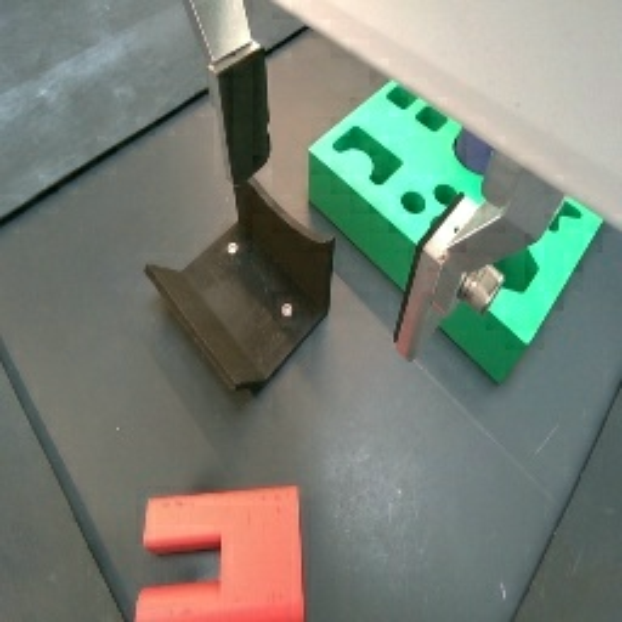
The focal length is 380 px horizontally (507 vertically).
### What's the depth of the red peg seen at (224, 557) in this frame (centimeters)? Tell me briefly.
Roughly 23.6 cm.

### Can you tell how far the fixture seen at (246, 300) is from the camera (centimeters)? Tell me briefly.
The depth is 34.2 cm.

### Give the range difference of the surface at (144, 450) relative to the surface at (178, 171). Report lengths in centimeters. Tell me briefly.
My estimate is -13.6 cm.

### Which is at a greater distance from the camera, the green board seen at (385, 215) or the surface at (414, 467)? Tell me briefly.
My answer is the green board seen at (385, 215).

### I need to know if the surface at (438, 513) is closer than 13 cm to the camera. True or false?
False.

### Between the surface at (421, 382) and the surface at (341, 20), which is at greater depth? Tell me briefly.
The more distant is the surface at (421, 382).

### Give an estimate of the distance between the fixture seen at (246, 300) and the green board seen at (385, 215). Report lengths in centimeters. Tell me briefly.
Close to 13.4 cm.

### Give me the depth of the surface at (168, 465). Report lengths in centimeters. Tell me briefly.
Depth: 28.4 cm.

